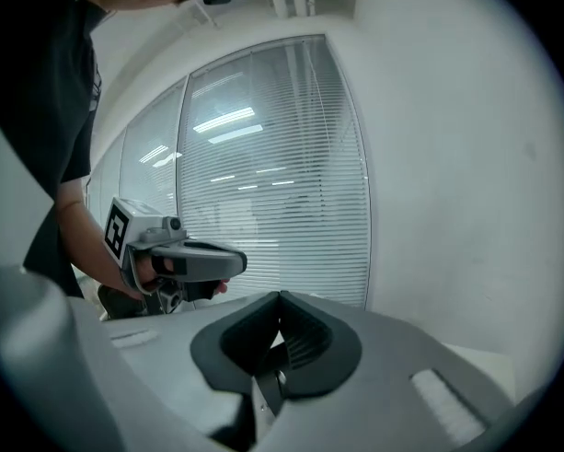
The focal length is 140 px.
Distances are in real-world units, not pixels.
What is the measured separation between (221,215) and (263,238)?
269 mm

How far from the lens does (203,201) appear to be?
734 millimetres

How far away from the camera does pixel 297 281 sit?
0.685 m

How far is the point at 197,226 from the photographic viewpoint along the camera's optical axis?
76.1 centimetres

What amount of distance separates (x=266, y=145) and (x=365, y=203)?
55.8 centimetres

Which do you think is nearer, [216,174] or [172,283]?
[172,283]

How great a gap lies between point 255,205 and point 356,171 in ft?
1.688

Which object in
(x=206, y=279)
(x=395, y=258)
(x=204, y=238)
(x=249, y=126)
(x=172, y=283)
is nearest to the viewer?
(x=206, y=279)

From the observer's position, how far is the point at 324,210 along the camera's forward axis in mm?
626

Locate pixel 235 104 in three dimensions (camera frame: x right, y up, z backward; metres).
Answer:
(-0.271, 0.718, -0.638)

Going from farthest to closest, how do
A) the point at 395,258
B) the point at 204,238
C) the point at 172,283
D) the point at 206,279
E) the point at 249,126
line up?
1. the point at 204,238
2. the point at 249,126
3. the point at 395,258
4. the point at 172,283
5. the point at 206,279

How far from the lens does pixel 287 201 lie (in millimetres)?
651

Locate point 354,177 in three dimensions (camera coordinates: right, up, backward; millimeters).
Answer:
(338, 225, -583)

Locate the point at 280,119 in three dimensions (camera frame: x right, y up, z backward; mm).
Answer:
(-8, 550, -609)

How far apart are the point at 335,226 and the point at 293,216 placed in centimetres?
20.0

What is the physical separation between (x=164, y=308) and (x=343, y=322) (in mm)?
214

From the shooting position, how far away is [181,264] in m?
0.130

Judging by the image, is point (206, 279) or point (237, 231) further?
point (237, 231)

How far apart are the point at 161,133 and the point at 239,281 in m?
1.256

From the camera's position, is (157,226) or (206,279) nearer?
(206,279)

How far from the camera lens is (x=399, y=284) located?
561mm

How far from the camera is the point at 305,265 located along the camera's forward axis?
26.35 inches

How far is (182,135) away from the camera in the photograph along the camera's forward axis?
0.721 metres
